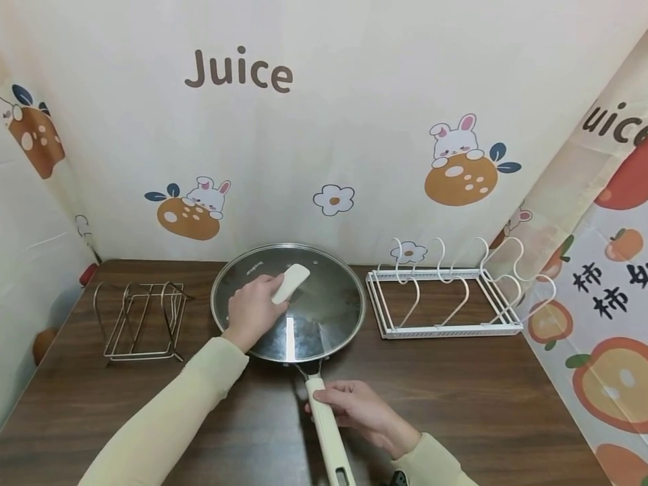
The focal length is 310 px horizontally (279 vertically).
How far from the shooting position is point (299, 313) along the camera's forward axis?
73.8cm

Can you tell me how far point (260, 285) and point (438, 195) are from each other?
43.0 cm

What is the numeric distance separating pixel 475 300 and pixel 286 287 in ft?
1.612

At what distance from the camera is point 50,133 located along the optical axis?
54.3cm

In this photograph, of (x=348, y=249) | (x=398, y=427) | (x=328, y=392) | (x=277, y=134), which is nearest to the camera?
(x=398, y=427)

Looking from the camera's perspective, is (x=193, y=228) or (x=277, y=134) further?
(x=193, y=228)

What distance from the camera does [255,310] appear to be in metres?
0.463

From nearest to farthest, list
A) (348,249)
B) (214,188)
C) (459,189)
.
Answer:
1. (214,188)
2. (459,189)
3. (348,249)

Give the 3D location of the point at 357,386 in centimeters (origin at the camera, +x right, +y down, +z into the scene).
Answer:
(5.2, 25.1, 49.7)

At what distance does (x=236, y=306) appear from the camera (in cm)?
48.7

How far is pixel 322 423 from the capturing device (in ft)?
1.485

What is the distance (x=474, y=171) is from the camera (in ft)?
2.053

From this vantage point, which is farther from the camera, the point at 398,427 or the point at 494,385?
the point at 494,385

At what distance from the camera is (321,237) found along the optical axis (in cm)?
73.5

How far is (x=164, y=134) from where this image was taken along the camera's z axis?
0.501 meters

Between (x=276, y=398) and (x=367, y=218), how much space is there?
443 millimetres

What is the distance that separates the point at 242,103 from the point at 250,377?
21.33 inches

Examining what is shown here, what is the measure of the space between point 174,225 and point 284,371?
0.412 meters

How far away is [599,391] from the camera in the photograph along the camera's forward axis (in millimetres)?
564

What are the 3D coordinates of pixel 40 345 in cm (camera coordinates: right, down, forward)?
(-56.2, 22.6, 58.9)

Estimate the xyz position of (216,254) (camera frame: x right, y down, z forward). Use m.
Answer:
(-0.268, 0.033, 0.765)

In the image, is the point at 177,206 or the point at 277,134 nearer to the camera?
the point at 277,134

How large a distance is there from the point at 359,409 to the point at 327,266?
1.172ft
